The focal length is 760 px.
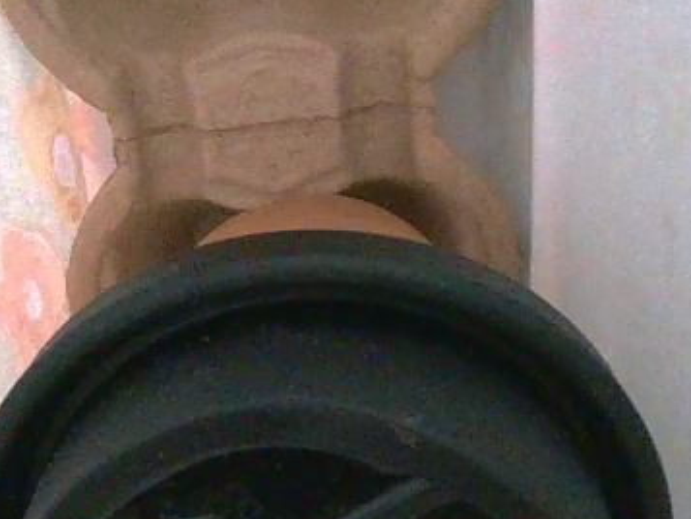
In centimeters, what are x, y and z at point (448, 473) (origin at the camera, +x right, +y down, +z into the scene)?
(0.9, 2.0, 6.8)

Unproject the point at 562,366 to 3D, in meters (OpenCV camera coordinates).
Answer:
(0.024, 0.012, 0.084)

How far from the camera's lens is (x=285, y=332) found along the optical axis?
0.077m

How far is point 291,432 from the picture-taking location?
6.7 cm

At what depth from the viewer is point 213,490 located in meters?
0.072

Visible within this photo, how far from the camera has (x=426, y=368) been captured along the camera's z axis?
0.076 m

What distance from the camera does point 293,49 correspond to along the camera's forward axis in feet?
0.491

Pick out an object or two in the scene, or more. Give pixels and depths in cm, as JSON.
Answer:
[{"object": "pulp carrier", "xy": [244, 14], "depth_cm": 15.6}, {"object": "takeout coffee", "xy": [322, 518], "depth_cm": 7.3}]

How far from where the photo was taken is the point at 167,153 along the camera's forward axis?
0.156 meters

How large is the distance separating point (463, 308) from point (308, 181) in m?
0.082

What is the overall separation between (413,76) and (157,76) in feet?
0.166

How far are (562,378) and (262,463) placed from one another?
3.5cm

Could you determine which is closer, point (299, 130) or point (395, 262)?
point (395, 262)

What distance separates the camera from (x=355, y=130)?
0.157m

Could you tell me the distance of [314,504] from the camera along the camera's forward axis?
0.238 feet

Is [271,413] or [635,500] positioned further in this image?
[635,500]

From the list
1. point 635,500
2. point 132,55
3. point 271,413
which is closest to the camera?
point 271,413

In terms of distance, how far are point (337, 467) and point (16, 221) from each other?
4.48 inches
